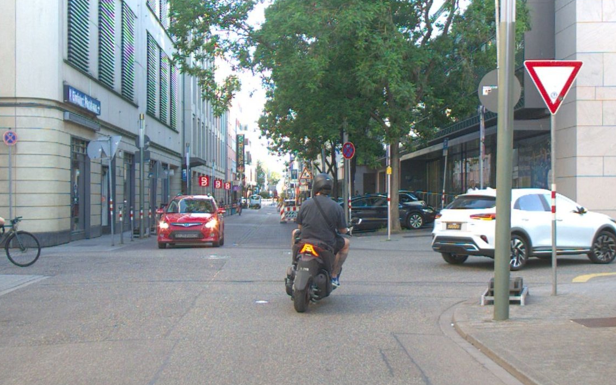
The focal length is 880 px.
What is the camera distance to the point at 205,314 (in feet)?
35.4

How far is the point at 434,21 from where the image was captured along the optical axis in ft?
103

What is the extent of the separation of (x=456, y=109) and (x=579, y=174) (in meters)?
5.02

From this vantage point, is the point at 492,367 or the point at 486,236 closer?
the point at 492,367

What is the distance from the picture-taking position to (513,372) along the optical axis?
25.4ft

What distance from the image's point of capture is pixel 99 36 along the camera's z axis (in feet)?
112

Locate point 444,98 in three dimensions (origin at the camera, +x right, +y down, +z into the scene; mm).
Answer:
(5241, -3459, 33925)

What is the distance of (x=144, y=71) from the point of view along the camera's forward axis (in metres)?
44.7

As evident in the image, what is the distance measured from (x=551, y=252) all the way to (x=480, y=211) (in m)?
1.85

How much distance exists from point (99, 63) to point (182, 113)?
1097 inches

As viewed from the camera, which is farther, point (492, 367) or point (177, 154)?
point (177, 154)

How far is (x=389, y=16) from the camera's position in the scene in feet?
91.3

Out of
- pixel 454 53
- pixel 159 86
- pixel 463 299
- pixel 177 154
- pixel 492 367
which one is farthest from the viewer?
pixel 177 154

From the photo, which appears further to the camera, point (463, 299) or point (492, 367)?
point (463, 299)

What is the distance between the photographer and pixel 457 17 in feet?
84.6

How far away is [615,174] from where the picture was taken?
101 feet

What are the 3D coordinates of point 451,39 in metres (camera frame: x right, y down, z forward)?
(4.69, -4.76, 28.92)

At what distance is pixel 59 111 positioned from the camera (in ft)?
90.0

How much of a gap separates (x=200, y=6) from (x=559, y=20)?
43.7ft

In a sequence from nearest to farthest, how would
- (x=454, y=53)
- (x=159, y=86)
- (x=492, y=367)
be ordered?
(x=492, y=367) → (x=454, y=53) → (x=159, y=86)

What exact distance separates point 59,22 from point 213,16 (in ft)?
16.8

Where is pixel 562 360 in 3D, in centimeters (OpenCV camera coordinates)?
(226, 143, 788)

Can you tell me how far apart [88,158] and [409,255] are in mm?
15567
